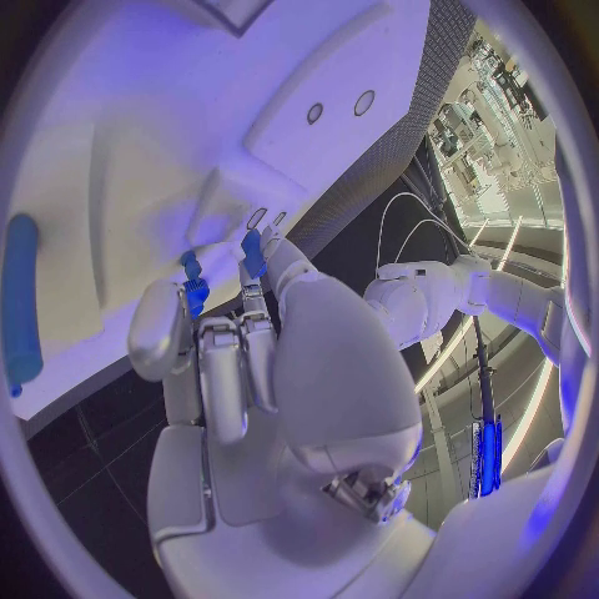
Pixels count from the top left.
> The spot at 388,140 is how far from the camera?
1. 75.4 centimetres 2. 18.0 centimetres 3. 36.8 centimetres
2
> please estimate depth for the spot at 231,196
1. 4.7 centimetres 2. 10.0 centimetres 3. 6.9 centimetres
2
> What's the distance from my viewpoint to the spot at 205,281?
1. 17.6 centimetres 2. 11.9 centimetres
1
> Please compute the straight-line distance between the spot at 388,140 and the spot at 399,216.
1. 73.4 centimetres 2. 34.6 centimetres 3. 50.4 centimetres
3
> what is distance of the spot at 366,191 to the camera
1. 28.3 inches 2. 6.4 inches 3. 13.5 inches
3
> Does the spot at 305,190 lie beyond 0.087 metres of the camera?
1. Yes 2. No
1
